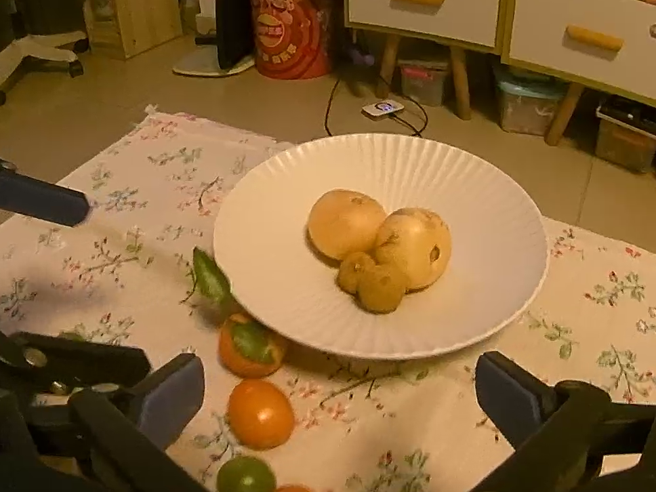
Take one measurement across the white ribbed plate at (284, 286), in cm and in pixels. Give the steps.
Physical span ≈ 20.5 cm
Edge pixels: (214, 247), (546, 247)
Span in the image = 546 - 214 = 332 px
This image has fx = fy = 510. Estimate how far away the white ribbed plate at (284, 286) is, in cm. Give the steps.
Depth = focal length · physical span / span in the image = 510 · 20.5 / 332 = 31.5 cm
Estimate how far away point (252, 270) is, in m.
0.298
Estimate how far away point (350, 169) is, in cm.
38.3
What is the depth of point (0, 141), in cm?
122.0
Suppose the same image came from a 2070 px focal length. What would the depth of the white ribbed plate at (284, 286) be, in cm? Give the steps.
Depth = focal length · physical span / span in the image = 2070 · 20.5 / 332 = 127.8 cm
